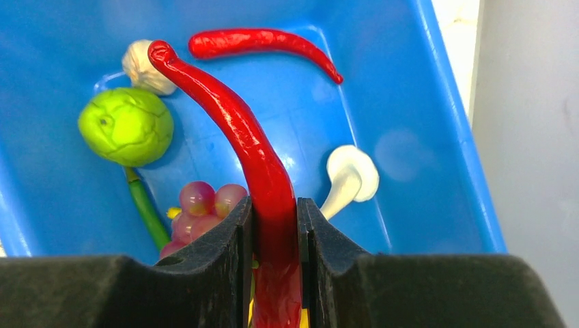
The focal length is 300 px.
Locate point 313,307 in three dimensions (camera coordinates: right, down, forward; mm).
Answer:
(4, 26, 55)

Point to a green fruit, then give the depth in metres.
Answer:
(125, 126), 0.222 metres

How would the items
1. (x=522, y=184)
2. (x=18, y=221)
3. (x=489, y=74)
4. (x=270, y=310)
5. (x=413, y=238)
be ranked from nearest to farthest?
(x=270, y=310)
(x=18, y=221)
(x=413, y=238)
(x=522, y=184)
(x=489, y=74)

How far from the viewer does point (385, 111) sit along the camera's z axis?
0.285 m

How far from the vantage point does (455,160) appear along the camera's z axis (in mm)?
230

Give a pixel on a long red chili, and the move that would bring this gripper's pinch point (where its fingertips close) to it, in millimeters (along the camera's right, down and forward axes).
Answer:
(231, 109), offset (-17, -41, -30)

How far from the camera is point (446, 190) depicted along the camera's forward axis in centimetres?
24.8

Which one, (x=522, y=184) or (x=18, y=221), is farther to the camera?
(x=522, y=184)

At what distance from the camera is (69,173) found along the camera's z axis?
20.9 cm

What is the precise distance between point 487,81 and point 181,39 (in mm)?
394

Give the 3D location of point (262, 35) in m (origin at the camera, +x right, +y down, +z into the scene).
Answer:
(-0.028, -0.126, 0.286)

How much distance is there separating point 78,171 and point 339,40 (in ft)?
0.874

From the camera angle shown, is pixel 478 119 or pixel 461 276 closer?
pixel 461 276

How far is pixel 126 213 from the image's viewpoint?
26.3 cm

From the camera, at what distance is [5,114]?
17.1cm

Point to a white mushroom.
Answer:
(351, 178)

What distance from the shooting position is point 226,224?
0.341 ft

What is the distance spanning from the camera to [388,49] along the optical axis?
0.256 metres

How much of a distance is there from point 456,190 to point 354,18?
0.599ft

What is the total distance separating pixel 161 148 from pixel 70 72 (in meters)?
0.098
